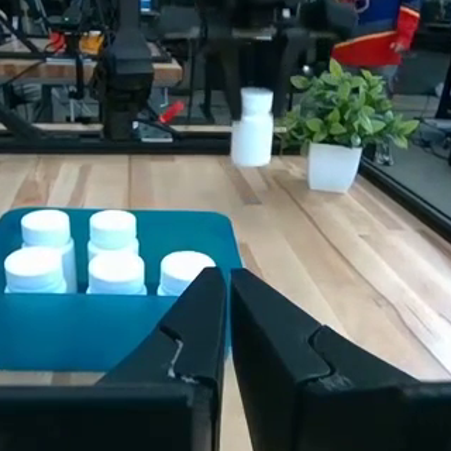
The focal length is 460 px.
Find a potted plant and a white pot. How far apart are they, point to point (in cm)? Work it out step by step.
Potted plant: at (343, 119), depth ≈ 57.6 cm
White pot: at (333, 159), depth ≈ 60.1 cm
Gap in the image plane ≈ 4.9 cm
Depth gap = 60.1 - 57.6 = 2.5 cm
Distance = sqrt(gap in the image plane^2 + depth gap^2) = sqrt(4.9^2 + 2.5^2) = 5.5 cm
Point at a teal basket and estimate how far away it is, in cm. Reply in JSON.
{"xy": [42, 331], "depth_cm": 28.4}
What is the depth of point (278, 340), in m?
0.072
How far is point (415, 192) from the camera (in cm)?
60.8
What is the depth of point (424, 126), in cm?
378.4
